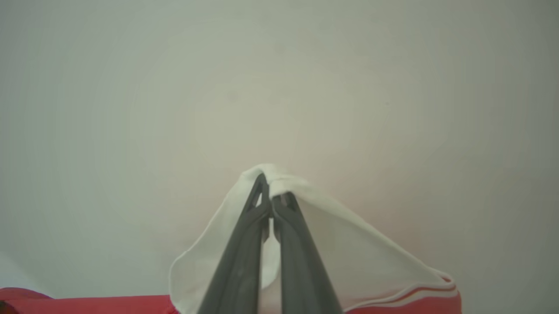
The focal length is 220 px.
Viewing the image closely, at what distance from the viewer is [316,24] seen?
0.248 metres

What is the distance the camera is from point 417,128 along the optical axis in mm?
271

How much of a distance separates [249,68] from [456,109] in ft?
0.865

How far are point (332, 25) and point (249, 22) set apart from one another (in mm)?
99

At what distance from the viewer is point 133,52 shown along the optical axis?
28.6 cm

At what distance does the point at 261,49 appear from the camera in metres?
0.263

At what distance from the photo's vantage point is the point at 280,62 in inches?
10.44

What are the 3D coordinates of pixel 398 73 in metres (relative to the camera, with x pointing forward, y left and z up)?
(0.253, -0.141, 0.118)

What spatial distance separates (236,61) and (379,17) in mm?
174

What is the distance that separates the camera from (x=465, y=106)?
258 millimetres

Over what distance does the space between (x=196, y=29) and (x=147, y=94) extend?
0.114 meters

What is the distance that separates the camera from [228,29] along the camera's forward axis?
26.1 cm

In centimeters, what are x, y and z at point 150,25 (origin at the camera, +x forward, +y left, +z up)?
(27.3, 16.9, 19.2)

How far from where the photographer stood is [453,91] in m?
0.254

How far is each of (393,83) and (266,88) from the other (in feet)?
0.510

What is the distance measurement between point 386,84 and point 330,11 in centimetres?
10.7

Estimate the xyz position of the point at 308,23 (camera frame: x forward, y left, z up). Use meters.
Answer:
(0.249, -0.034, 0.174)

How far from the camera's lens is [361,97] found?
0.267 meters
